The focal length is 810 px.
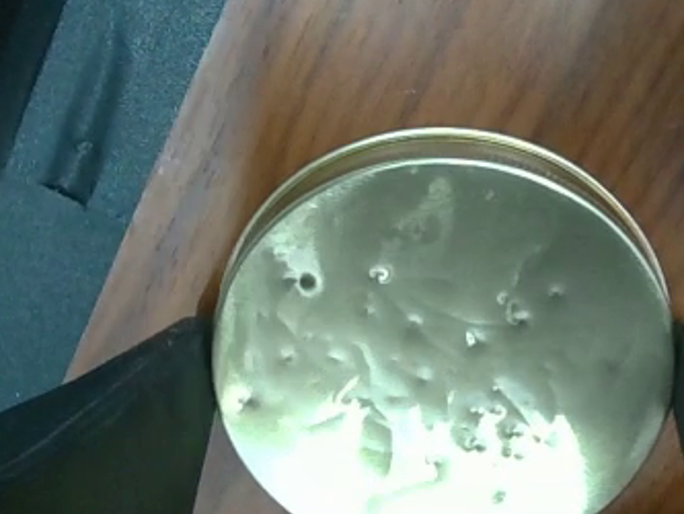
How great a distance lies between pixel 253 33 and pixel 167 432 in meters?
0.064

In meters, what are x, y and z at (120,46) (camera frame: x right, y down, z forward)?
(-0.039, -0.038, 0.150)

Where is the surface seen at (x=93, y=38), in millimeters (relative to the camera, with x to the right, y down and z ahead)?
(-43, -39, 148)

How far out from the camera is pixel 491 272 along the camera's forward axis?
0.126 meters

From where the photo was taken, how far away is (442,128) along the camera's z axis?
0.441 ft

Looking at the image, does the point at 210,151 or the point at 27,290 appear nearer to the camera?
the point at 210,151

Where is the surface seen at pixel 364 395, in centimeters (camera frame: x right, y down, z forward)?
(0.4, 2.3, 13.7)

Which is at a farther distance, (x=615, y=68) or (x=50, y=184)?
(x=50, y=184)

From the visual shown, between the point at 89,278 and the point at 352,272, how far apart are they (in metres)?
0.063

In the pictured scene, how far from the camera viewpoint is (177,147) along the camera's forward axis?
0.141 metres

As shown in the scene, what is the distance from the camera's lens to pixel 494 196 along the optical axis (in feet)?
0.396

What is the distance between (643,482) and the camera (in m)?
0.158

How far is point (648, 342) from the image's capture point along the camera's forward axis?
128 mm

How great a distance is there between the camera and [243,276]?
0.432 ft

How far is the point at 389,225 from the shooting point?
12.5cm

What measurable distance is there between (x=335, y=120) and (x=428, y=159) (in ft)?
0.074

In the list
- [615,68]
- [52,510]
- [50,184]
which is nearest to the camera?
[52,510]

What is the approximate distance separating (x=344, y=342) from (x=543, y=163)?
0.043 metres

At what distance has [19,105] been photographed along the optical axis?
15.2cm

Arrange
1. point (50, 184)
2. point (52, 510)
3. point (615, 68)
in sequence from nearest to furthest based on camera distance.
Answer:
1. point (52, 510)
2. point (615, 68)
3. point (50, 184)

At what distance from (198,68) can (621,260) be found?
0.246 ft
